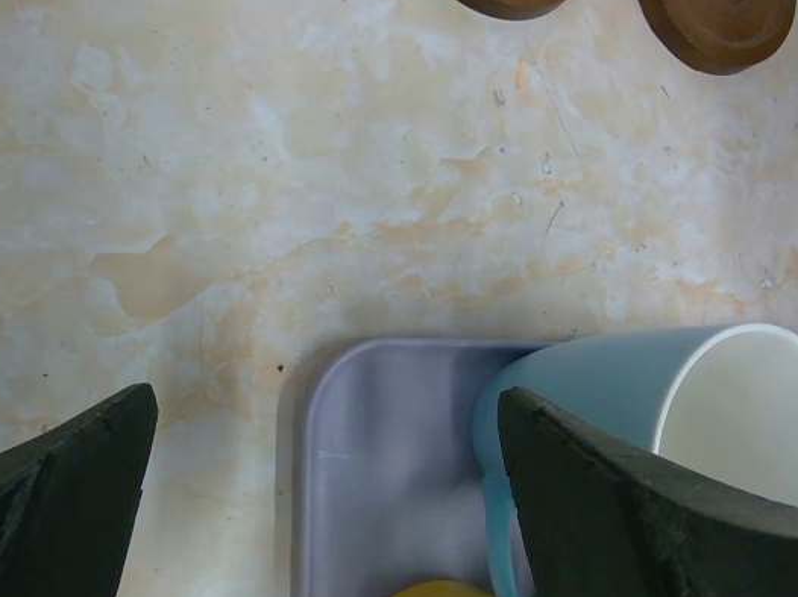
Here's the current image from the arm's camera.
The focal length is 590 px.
How much more forward travel do the fingers need to be level with the wooden coaster at (721,15)?
A) 59.0 centimetres B) 15.9 centimetres C) 24.6 centimetres D) 38.1 centimetres
Answer: C) 24.6 centimetres
Is the target, the wooden coaster at (721,15), left or right of where the fingers are?
A) right B) left
Answer: A) right
